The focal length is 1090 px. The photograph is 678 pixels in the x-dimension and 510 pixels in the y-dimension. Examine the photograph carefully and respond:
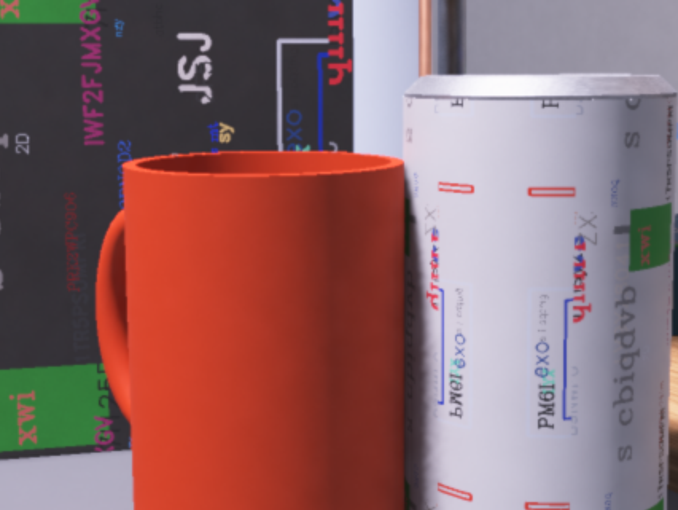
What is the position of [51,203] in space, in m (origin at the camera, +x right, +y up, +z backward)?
(-0.091, 0.016, -0.345)

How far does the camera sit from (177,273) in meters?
0.243

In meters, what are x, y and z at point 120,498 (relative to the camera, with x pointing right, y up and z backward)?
(-0.064, -0.071, -0.325)

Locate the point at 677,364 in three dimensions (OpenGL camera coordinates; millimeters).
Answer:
(126, -40, -410)

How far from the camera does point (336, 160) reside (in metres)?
0.294

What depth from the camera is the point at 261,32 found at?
0.349m

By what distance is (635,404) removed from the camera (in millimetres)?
253

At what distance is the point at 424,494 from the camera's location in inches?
10.59

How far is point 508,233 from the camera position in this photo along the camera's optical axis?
0.242 metres

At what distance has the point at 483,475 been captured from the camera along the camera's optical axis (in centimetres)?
25.4

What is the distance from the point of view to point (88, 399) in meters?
0.358

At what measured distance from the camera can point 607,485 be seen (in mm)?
252
